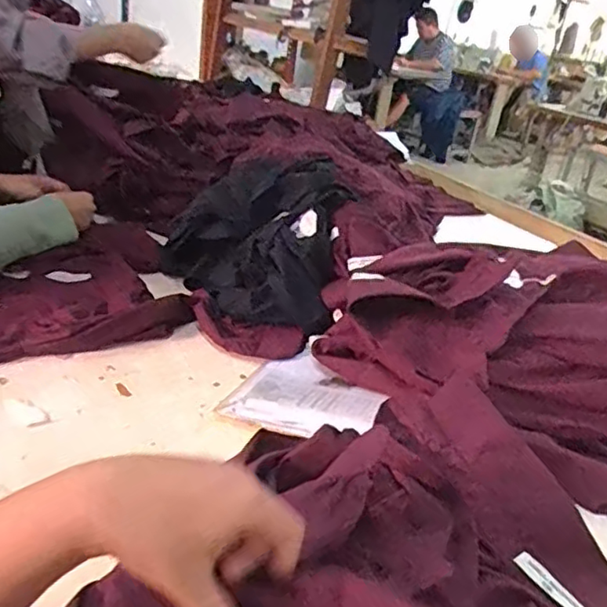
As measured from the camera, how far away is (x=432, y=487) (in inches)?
21.90

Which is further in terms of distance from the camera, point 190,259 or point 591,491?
point 190,259

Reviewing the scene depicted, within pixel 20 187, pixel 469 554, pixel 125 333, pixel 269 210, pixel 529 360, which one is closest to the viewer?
pixel 469 554

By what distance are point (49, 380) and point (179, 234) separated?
0.323 metres

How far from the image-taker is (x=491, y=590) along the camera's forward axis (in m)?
0.482

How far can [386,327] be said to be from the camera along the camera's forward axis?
2.211ft

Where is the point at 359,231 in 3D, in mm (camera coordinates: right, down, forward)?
(77, -98, 841)

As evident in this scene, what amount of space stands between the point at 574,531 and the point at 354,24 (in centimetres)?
194.7

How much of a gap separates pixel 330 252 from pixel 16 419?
43.8 centimetres

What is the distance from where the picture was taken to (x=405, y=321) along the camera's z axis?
0.674 meters

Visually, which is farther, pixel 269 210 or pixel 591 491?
pixel 269 210

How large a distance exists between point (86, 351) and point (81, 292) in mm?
146

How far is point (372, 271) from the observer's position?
74.7cm

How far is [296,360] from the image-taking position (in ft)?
2.553

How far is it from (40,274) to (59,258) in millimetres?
43

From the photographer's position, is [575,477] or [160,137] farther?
[160,137]

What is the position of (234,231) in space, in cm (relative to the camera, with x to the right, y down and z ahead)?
(-10.4, -10.8, 92.7)

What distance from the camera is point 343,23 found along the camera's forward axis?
2069 millimetres

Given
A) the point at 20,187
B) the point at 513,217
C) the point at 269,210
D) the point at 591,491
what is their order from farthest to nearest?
the point at 513,217 → the point at 20,187 → the point at 269,210 → the point at 591,491

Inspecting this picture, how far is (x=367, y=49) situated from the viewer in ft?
7.311

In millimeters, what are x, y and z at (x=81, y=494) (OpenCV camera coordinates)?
(-106, 91, 296)

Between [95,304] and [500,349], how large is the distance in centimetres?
51.6

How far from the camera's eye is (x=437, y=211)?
4.675 ft
